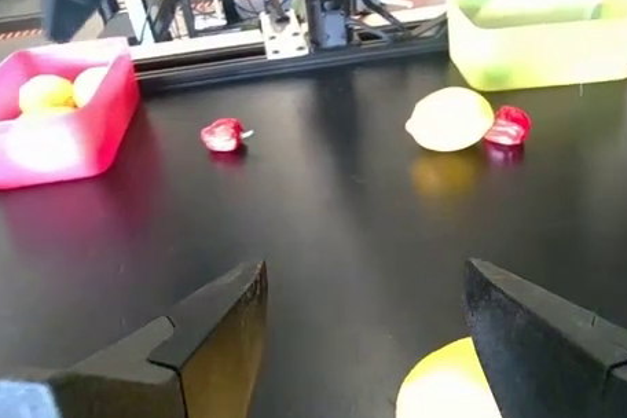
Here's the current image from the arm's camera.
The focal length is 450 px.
Which word, left or right, makes 'the yellow lemon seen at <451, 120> is not to the ___ of the gripper' true from the camera's view? Left
When the gripper slides sideways to push the yellow lemon, which side of the gripper trails, right or left, from the camera's view? Left
If this image were split down the middle into two tiles, which tile would lack the yellow basket seen at <527, 50>, right or left? Left
Does the right half of the photo contain less or more of the yellow basket seen at <527, 50> than the left half? More
